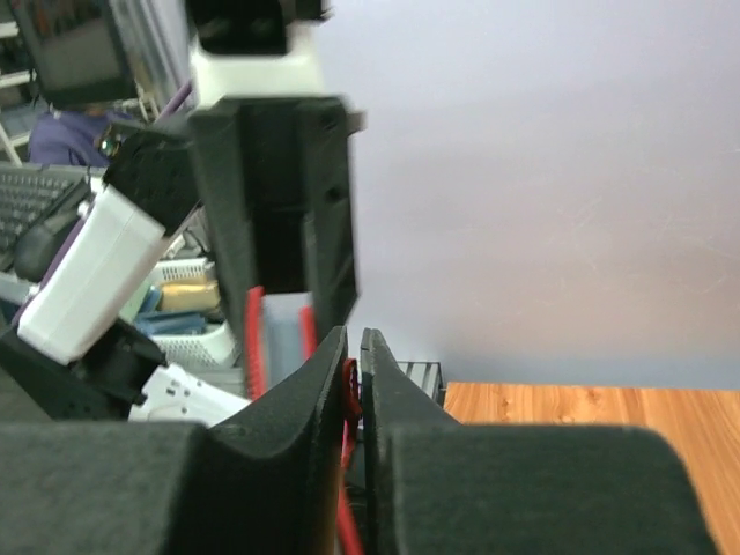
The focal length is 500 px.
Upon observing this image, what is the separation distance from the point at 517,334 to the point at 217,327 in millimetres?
497

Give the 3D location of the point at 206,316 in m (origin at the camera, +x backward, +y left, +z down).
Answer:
(-0.899, 0.294, 0.070)

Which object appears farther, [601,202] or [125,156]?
[601,202]

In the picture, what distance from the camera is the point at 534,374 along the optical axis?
0.754 metres

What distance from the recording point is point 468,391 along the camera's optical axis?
733 mm

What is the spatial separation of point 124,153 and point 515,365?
2.037ft

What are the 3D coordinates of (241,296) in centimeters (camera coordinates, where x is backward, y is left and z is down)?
(-20.4, 5.3, 0.8)

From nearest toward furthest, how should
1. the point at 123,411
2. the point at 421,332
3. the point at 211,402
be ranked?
the point at 123,411 → the point at 211,402 → the point at 421,332

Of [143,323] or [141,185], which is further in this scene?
[143,323]

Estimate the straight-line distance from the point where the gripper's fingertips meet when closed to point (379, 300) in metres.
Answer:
0.612

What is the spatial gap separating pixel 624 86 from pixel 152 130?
0.484m

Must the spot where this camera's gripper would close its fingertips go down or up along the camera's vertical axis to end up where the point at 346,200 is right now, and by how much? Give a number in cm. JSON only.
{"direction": "up", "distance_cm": 5.2}

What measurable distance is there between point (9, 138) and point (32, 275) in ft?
12.967

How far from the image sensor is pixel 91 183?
0.613 meters

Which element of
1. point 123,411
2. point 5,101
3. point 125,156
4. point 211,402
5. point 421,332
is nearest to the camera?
point 125,156

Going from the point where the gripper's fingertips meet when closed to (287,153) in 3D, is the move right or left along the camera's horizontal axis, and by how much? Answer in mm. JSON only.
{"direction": "left", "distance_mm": 34}

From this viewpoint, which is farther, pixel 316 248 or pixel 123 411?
pixel 123 411

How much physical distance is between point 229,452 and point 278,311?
779 millimetres

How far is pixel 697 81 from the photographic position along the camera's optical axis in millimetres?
512

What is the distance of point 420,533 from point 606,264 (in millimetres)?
683

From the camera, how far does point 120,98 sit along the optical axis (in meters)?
0.525

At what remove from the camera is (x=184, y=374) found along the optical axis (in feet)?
1.555

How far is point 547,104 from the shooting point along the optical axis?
0.561 meters

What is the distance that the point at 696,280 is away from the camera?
62.1 centimetres

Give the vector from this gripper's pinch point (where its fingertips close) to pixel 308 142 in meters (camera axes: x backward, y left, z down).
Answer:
(-0.063, 0.023, -0.076)

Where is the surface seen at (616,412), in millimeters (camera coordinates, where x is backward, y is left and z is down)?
(-650, -326, 178)

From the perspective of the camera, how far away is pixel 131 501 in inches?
1.24
